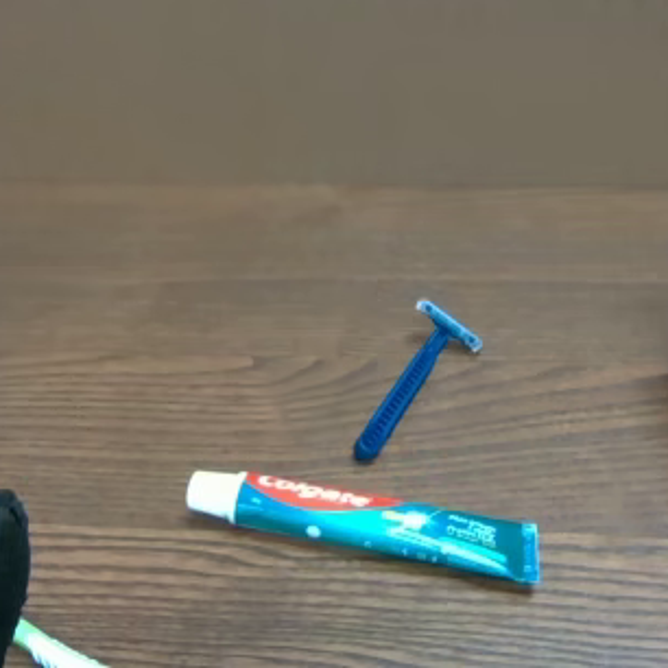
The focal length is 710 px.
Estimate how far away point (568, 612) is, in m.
0.264
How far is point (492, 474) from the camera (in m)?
0.325
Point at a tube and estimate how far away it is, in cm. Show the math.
Location: (409, 529)
Endpoints: (189, 491), (537, 554)
Span in the image = sqrt((537 - 189)^2 + (554 - 491)^2) = 354 px
Physical span: about 14.3 cm
Distance from the camera = focal length * physical span / span in the image = 710 * 14.3 / 354 = 28.7 cm
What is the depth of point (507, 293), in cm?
46.2
